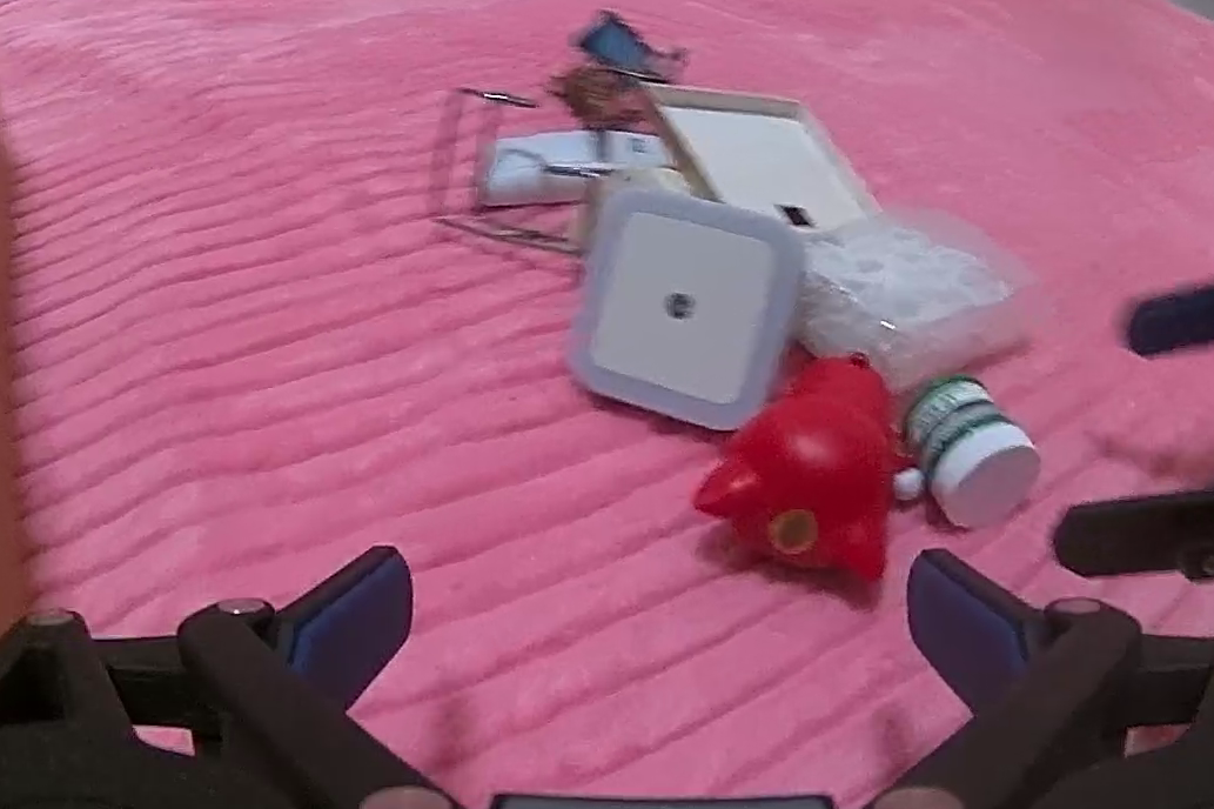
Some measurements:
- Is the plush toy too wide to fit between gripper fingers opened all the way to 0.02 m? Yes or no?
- yes
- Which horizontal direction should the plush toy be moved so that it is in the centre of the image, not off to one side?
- left
